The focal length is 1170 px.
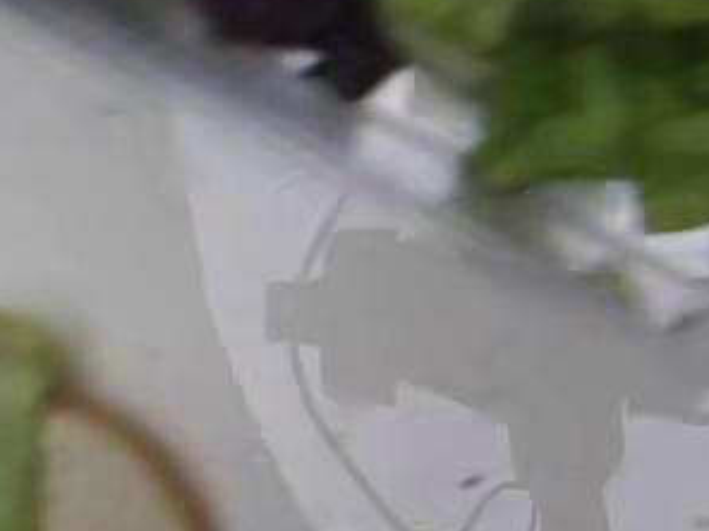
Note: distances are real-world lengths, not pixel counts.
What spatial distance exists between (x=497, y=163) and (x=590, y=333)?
3.9 cm

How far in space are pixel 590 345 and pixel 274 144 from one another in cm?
6.4

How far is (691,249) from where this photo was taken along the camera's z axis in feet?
0.635

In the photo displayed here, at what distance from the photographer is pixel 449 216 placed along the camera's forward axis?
20.0 cm

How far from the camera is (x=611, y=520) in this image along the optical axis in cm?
20.4

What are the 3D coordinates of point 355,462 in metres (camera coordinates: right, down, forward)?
(0.000, 0.036, 0.209)

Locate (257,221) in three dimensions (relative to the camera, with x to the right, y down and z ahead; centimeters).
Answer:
(-1.7, -0.8, 20.5)

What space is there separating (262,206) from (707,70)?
0.259 feet

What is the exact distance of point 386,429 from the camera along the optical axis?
0.207 metres

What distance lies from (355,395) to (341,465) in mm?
13

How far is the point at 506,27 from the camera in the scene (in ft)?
0.560

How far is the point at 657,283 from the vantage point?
0.196 meters

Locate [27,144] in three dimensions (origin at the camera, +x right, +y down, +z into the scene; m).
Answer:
(-0.056, -0.021, 0.209)

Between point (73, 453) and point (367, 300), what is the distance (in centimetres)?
5.8

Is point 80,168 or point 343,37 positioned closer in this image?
point 343,37

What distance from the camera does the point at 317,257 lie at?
204mm

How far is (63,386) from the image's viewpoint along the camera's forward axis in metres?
0.215

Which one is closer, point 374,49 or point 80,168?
point 374,49

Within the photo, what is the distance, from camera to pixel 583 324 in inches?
7.83
